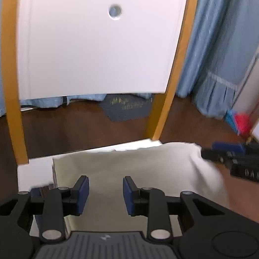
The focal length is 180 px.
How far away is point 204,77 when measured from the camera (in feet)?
5.377

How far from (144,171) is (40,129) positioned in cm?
88.3

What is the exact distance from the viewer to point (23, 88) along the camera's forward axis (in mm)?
273

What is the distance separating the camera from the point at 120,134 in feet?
3.582

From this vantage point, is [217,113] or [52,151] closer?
[52,151]

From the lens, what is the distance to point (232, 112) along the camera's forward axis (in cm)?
171.9

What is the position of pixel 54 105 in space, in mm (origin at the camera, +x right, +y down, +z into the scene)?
(-467, -156, 1075)

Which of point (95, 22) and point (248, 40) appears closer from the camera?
point (95, 22)

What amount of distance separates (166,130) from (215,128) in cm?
62.4

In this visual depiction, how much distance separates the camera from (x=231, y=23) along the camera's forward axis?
1.215 metres

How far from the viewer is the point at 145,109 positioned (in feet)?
4.344

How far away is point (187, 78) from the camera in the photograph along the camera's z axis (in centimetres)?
167.5

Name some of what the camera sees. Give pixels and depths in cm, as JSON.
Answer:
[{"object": "folded cream cloth", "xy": [132, 164], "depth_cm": 20.9}, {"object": "white chair seat", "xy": [33, 174], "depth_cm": 32.5}]

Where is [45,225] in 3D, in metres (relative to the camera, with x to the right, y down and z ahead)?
(-0.032, 0.037, 0.059)

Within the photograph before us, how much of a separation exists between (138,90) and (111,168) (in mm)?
235

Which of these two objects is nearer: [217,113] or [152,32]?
[152,32]

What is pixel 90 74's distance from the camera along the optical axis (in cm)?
32.1

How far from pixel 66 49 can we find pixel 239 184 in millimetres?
1359
